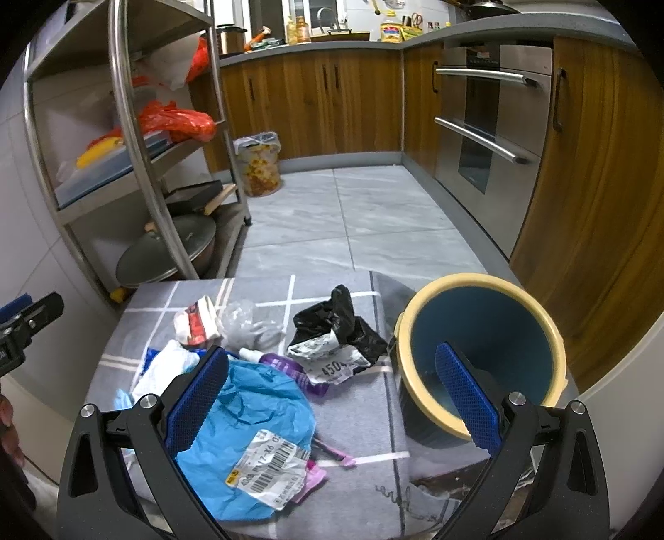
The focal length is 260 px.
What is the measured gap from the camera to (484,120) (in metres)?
0.58

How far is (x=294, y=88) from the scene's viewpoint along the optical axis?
1.12 meters

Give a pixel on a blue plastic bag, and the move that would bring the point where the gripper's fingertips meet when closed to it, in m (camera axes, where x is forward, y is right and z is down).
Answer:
[253,403], offset (0.093, -0.080, 0.092)

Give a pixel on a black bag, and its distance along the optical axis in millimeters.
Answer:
(340, 320), 260 millimeters

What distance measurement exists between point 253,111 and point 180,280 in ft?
3.83

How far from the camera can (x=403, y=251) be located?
2.798 ft

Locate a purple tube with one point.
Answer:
(286, 368)

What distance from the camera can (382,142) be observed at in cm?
138.1

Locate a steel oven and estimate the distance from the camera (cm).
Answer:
(486, 125), 57.5 cm

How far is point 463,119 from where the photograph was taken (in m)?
0.69

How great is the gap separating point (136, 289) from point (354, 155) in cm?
136.1

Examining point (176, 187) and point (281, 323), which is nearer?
point (281, 323)

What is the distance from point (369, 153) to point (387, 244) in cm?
83.4

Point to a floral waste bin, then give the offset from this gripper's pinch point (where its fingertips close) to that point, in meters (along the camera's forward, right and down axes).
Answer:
(259, 166), offset (1.025, -0.362, -0.571)

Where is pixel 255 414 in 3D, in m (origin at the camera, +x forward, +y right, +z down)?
(0.216, -0.076, 0.138)

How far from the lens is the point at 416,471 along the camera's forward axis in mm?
365

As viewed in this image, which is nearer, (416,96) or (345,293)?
(345,293)

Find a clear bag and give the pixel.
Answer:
(245, 318)

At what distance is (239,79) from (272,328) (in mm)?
1412

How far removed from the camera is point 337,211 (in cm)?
107.8

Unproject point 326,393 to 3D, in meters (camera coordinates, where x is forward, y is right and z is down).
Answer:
(0.287, -0.007, 0.144)

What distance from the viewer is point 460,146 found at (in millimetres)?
767

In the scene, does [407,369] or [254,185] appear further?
[254,185]
